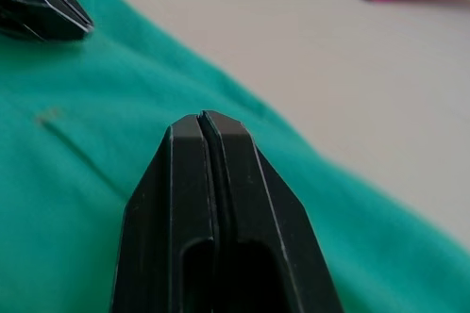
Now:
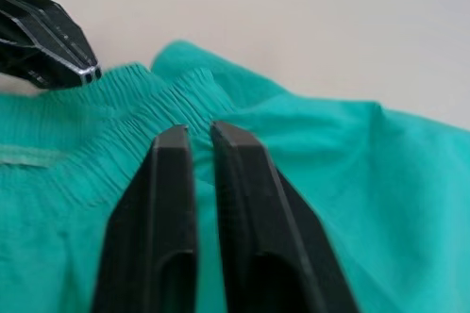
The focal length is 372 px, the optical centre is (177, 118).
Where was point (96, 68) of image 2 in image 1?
moved
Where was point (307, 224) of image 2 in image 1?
on the gripper
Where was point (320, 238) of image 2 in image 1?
on the gripper
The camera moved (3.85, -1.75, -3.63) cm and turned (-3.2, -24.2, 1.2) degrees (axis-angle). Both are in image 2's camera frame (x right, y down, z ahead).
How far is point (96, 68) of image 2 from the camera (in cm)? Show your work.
Same point in image 1: it moved, so can't triangulate
Depth ≈ 12.8 cm
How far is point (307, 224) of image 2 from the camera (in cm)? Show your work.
Same point in image 1: it moves with the camera, so can't triangulate
Depth ≈ 6.4 cm
